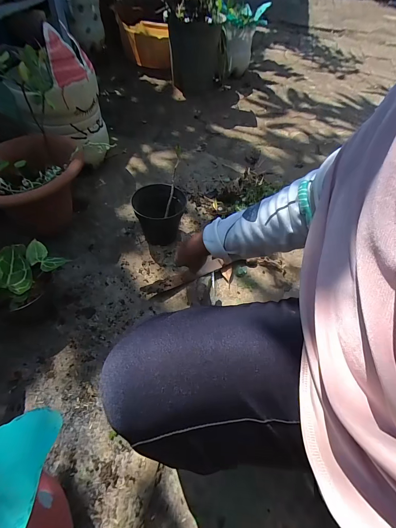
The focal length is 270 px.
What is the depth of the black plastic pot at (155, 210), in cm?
74.4
